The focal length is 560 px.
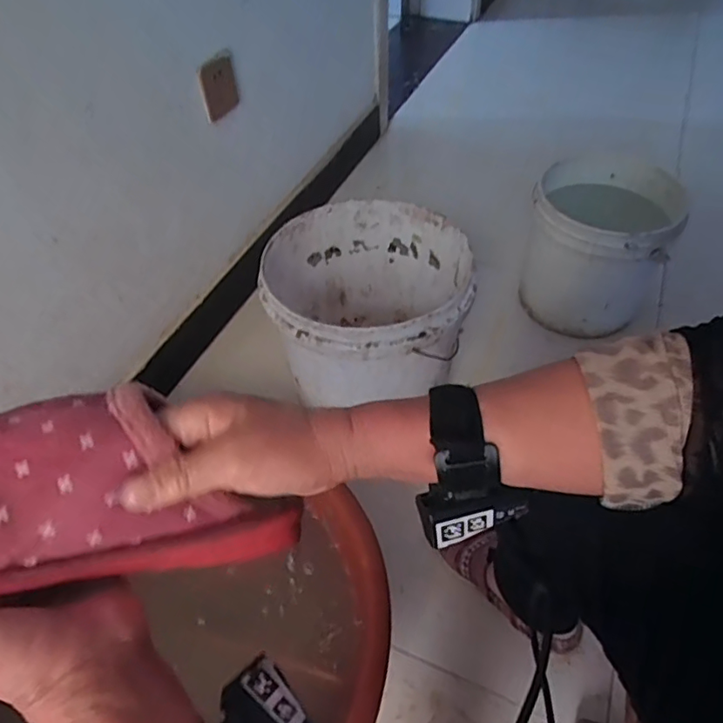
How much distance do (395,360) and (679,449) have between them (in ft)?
1.37

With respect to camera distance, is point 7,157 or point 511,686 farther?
point 511,686

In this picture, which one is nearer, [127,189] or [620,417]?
[620,417]

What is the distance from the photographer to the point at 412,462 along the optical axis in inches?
12.37

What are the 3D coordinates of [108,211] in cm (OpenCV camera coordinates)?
(-34.3, -20.4, 75.9)

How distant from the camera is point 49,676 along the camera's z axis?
24.7 centimetres

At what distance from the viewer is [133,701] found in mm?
250

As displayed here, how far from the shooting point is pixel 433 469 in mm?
316

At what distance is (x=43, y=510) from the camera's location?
0.27 metres

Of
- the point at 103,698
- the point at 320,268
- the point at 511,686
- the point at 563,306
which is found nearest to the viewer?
the point at 103,698

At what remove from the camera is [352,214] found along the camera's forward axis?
0.84 metres

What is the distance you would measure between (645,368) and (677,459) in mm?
52

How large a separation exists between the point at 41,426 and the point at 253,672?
16.4 centimetres

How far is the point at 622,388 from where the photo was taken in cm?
30.7

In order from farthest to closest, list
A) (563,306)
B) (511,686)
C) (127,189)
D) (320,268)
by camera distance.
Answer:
(563,306), (320,268), (127,189), (511,686)

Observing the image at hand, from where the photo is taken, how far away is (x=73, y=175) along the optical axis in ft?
2.31

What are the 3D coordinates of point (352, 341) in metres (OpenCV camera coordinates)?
(-0.011, -0.023, 0.665)

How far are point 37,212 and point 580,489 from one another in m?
0.67

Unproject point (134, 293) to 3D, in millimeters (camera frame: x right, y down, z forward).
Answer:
(-339, -101, 837)

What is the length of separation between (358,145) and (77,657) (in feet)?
4.58

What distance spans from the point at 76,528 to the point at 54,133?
0.57m

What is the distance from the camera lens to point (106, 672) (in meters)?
0.26

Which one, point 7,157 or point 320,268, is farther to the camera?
point 320,268
